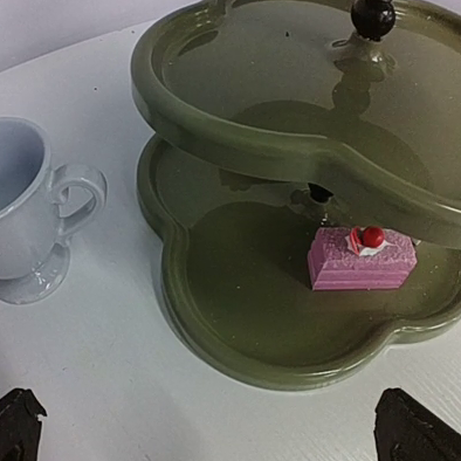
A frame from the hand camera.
Scanning the camera image from right to left, does the pink cake show up earlier than the gripper?
yes
Using the usual image convention with the origin at the top-left corner, which has a smaller row index: the pink cake or the top tier?
the top tier
